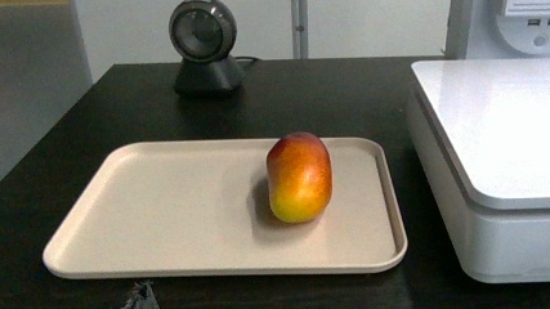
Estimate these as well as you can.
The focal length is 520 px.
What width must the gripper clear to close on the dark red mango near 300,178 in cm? About 5.8 centimeters.
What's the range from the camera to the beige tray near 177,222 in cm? About 47.9 centimeters.
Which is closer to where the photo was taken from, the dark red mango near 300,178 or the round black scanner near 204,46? The dark red mango.
